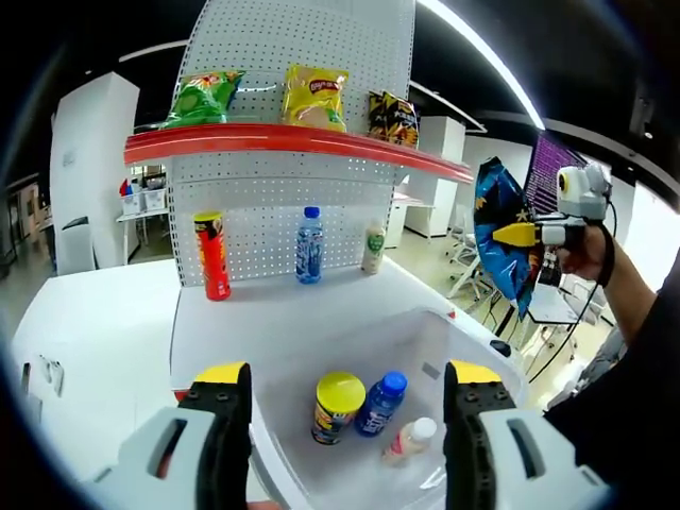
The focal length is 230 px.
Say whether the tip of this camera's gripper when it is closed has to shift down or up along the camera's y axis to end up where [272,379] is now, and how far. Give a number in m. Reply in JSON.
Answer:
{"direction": "down", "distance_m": 0.127}

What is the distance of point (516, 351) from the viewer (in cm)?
64.8

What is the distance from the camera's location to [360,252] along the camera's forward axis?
78.3cm

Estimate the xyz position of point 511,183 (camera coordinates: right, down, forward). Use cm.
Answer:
(19.6, -8.9, 20.2)

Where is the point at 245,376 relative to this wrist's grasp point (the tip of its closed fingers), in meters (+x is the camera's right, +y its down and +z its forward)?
(-0.048, 0.009, -0.032)

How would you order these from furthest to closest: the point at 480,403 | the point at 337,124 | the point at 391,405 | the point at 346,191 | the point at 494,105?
the point at 494,105
the point at 346,191
the point at 337,124
the point at 391,405
the point at 480,403

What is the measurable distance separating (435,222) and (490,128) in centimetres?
272.6

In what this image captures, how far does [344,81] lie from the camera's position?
1.218 ft

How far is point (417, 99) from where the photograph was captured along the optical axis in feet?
11.142

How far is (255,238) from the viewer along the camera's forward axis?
1.928 ft

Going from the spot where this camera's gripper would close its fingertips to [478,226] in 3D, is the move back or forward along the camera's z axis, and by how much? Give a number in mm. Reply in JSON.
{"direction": "forward", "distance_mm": 114}

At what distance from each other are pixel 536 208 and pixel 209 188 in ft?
3.374

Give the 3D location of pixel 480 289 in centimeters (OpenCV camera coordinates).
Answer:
(176.7, 41.3, 256.5)

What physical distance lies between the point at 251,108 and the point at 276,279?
0.474 metres

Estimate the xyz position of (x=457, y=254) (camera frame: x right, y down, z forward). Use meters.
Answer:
(1.351, -0.046, 2.511)

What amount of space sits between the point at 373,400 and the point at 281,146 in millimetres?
405

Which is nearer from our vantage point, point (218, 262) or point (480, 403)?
point (480, 403)

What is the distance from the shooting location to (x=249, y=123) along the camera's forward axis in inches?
9.01

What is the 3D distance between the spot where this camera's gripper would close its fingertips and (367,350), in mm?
300

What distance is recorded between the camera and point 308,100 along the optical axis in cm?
34.5

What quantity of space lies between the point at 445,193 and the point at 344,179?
417.0cm

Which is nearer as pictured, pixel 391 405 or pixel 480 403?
pixel 480 403

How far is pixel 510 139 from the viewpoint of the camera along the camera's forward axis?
3.362 m

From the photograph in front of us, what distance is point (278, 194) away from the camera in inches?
22.52

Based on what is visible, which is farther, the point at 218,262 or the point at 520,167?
the point at 520,167

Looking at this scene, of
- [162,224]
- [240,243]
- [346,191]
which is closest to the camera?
[240,243]

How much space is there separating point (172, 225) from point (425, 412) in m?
0.790
